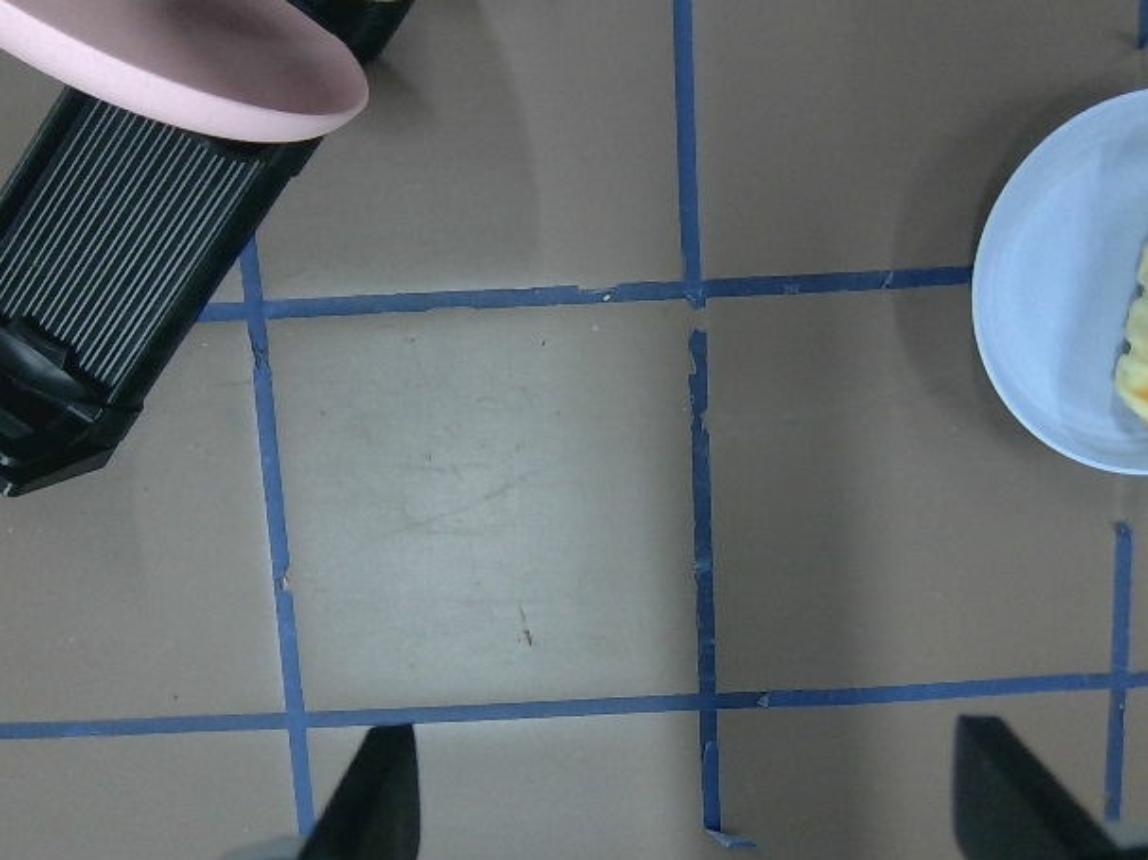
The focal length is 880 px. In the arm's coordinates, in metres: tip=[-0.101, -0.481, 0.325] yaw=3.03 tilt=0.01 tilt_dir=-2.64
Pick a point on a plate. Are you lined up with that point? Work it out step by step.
Plate: pixel (1069, 229)
Where the gripper would land: (629, 466)
Error right in the image: about 0.239 m
Error up in the image: about 0.126 m
Image right, in the arm's axes = (cos(yaw), sin(yaw)) = (cos(3.03), sin(3.03)) = (-0.994, 0.111)
Image up, in the arm's axes = (-sin(yaw), cos(yaw)) = (-0.111, -0.994)
Move = error right * image right + error up * image up = 0.239 * (-0.994, 0.111) + 0.126 * (-0.111, -0.994) = (-0.252, -0.099) m
New position = tip + move = (-0.101, -0.481) + (-0.252, -0.099) = (-0.353, -0.580) m
Distance to move = sqrt((-0.252)^2 + (-0.099)^2) = 0.271 m
Lined up (within 0.02 m)? 0.271 >= 0.02, so no
